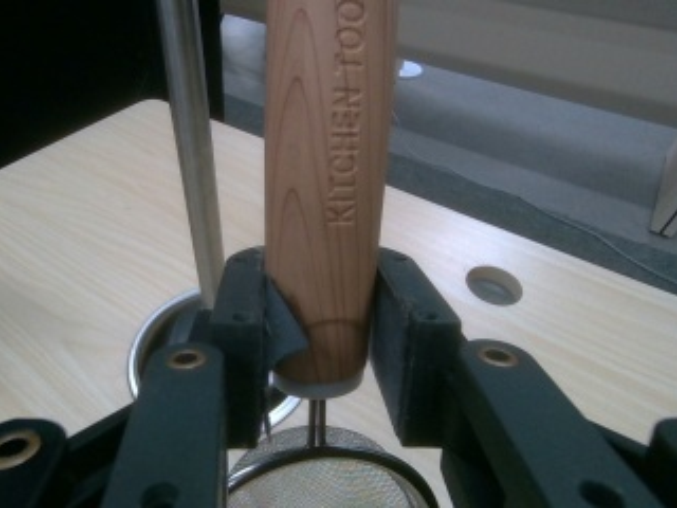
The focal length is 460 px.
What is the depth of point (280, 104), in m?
0.084
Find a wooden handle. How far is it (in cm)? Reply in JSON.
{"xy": [328, 37], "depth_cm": 7.8}
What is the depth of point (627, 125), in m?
2.128
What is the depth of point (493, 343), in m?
0.075
